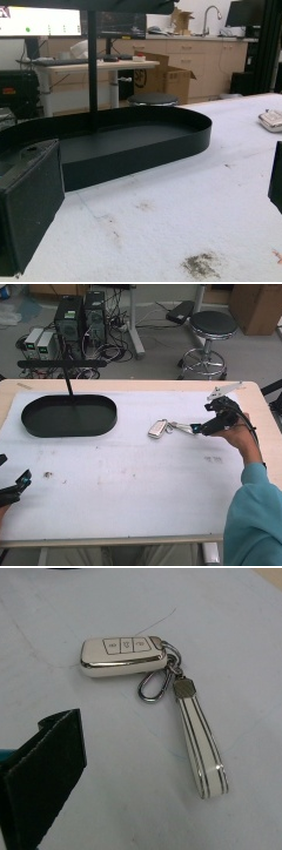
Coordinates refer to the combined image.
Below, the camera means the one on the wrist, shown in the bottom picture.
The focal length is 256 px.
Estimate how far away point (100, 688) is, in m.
0.205
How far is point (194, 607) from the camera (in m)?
0.252
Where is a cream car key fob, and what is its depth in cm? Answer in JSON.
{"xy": [122, 656], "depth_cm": 19.5}
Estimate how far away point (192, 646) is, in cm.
22.9
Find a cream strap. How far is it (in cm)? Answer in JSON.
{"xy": [202, 746], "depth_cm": 16.9}
